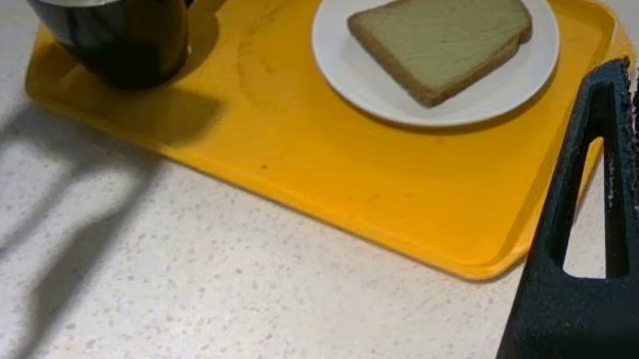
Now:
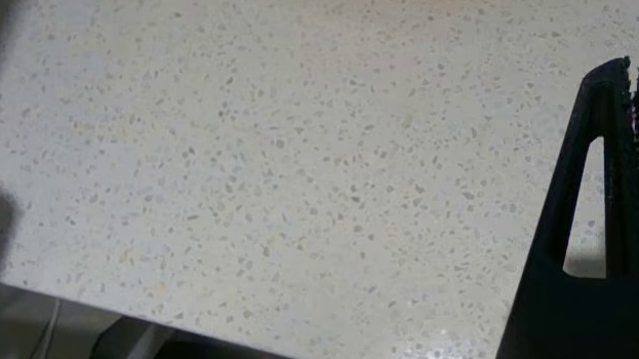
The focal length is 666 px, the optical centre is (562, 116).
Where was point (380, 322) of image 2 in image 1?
out of view
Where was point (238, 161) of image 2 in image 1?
out of view
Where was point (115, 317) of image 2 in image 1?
out of view
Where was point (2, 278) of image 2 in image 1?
out of view
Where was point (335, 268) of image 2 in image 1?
out of view
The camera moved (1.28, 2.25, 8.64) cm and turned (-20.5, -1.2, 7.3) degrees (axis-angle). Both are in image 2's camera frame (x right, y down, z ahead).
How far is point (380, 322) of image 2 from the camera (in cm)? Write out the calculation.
Same point in image 1: out of view, so can't triangulate
Estimated depth ≈ 31.0 cm
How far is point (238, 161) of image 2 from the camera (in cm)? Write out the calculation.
Same point in image 1: out of view, so can't triangulate
Estimated depth ≈ 32.9 cm
